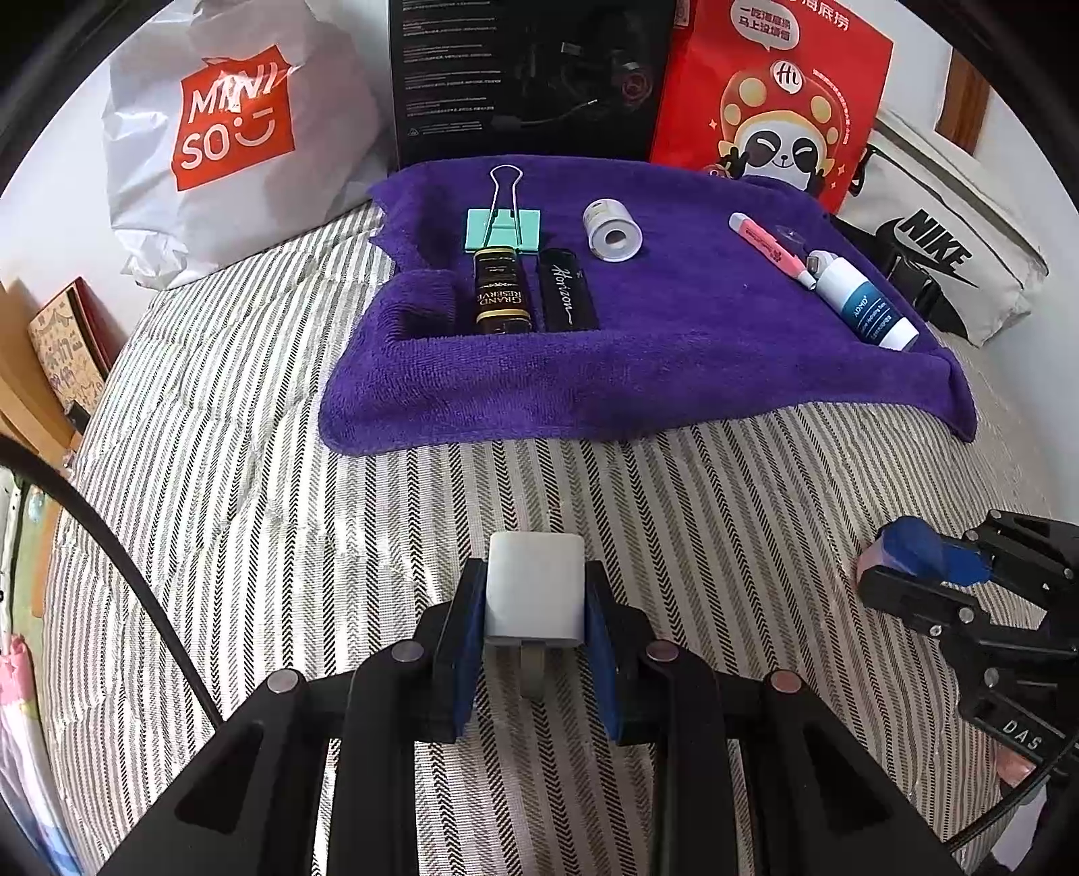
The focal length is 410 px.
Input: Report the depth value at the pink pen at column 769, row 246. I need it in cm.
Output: 23.1
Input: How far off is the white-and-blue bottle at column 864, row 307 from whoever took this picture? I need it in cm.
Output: 18.4
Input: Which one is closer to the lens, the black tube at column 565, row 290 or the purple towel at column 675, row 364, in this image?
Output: purple towel
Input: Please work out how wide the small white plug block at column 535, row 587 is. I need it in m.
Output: 0.025
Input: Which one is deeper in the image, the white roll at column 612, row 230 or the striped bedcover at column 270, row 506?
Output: white roll
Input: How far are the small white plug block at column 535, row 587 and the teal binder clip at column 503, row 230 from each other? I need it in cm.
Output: 19.4
